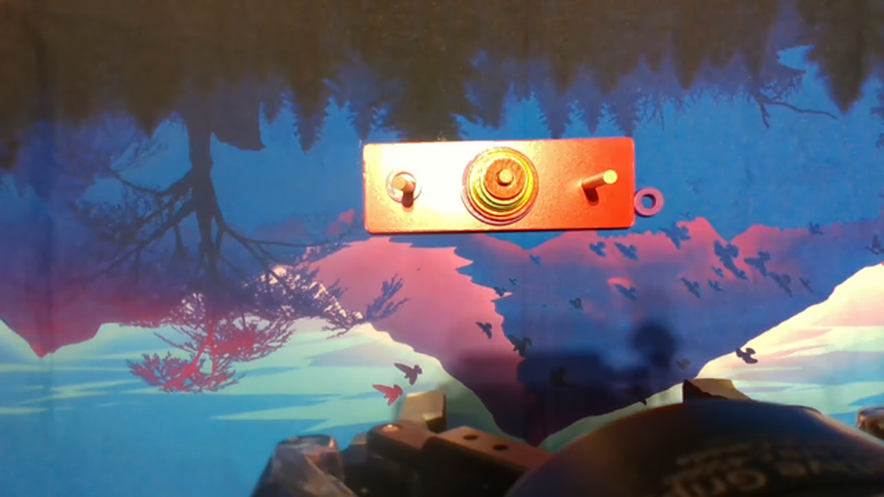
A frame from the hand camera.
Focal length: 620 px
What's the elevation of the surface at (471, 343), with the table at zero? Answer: It's 0 millimetres up.
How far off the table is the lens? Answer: It's 424 millimetres up.
